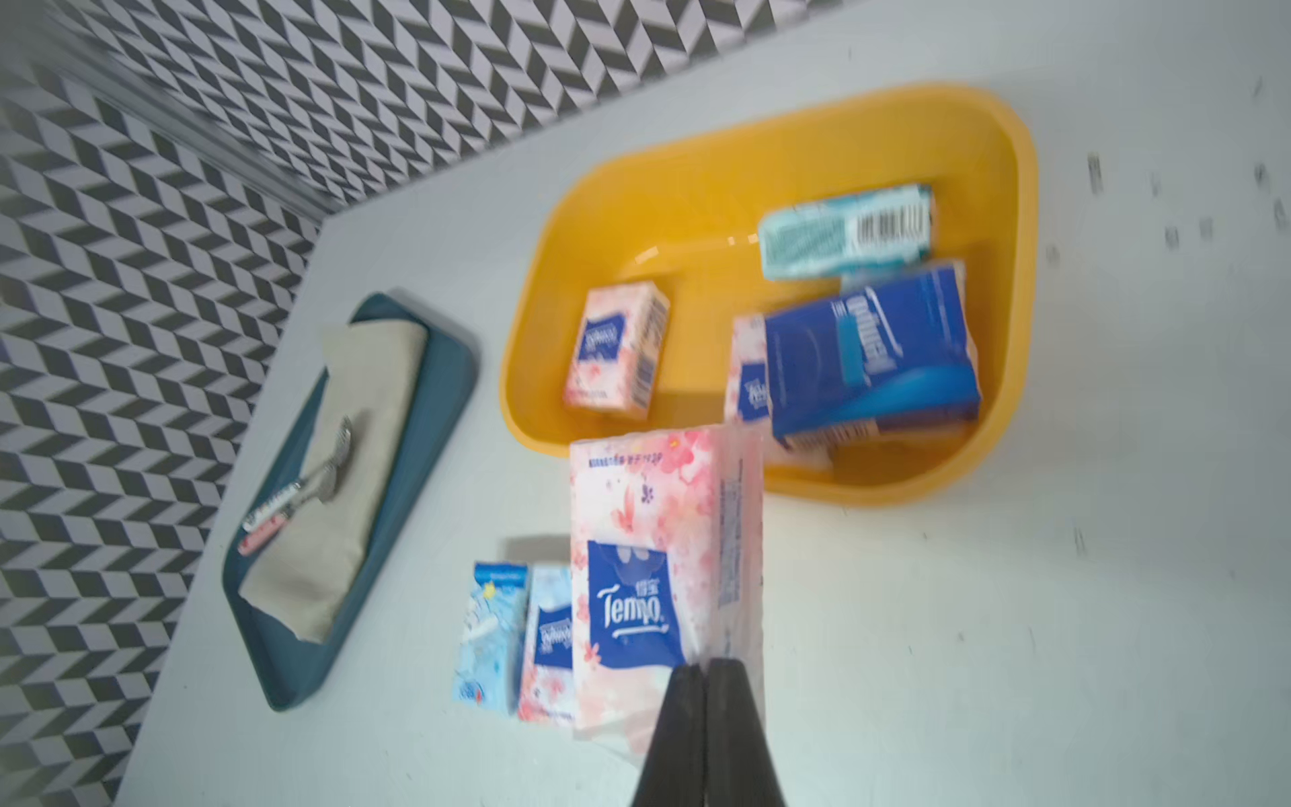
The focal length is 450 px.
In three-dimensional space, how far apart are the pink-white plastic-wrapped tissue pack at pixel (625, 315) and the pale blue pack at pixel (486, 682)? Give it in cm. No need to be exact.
20 cm
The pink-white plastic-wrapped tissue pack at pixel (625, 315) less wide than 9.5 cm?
yes
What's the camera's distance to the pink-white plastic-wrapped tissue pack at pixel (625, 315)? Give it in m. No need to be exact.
0.26 m
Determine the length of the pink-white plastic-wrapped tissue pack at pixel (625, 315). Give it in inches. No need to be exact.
3 in
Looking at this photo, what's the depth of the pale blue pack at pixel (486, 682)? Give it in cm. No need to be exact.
24 cm
